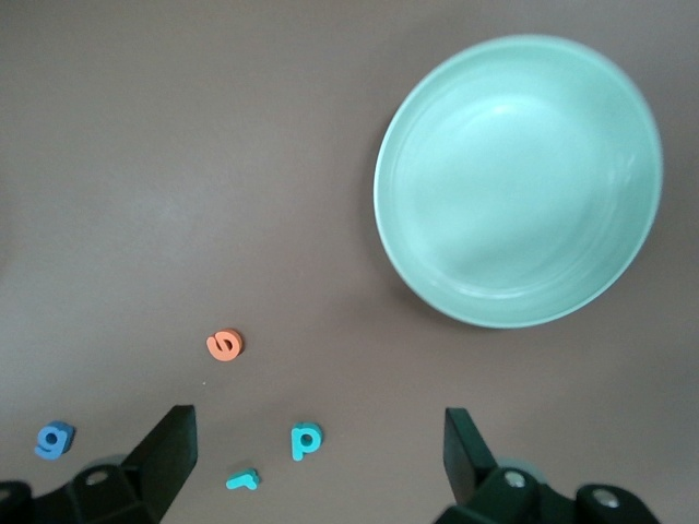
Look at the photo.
**Check whether the width of the green plate is under 400 mm.**
Yes

**I'd like the distance from the camera to the green plate.**
313 mm

